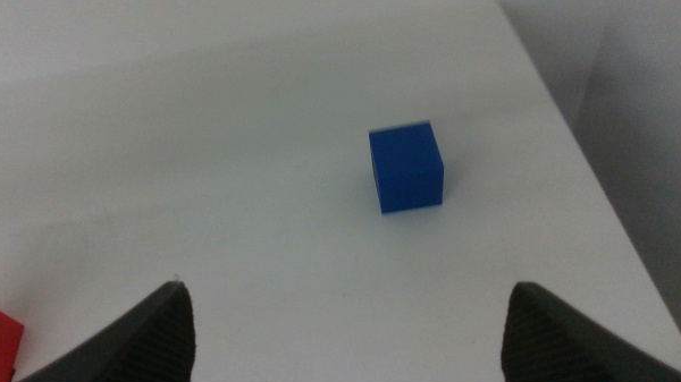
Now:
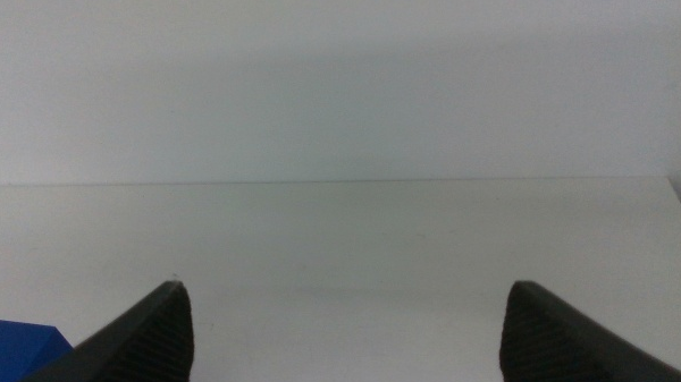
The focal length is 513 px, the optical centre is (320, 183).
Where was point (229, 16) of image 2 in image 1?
out of view
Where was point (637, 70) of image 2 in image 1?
out of view
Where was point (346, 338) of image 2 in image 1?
[217, 187]
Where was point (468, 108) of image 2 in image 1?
out of view
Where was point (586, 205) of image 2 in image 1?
[436, 18]
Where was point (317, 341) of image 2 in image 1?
[188, 196]
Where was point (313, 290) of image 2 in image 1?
[179, 151]
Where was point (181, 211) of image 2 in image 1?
[21, 101]
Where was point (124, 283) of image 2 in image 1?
out of view
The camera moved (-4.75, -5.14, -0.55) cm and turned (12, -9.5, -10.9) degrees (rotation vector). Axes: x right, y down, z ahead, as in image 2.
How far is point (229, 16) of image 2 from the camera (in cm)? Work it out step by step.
Same point in image 1: out of view, so can't triangulate
Depth: about 53.8 cm
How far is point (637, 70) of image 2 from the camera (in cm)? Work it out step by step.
Same point in image 1: out of view, so can't triangulate
Depth: about 50.5 cm
